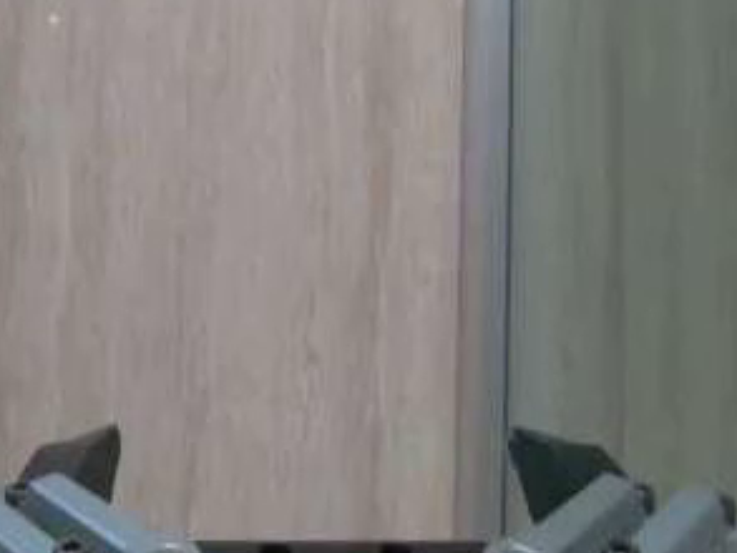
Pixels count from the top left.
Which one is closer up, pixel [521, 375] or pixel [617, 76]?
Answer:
Pixel [617, 76]
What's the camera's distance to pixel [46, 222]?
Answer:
Around 0.672 metres
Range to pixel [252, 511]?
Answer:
Around 0.738 metres
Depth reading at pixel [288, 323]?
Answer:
Around 0.746 metres
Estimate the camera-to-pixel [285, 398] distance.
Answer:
Around 0.746 metres
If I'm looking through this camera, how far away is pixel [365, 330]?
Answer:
Around 0.773 metres
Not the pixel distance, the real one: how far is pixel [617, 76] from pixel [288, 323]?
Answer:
Around 0.317 metres
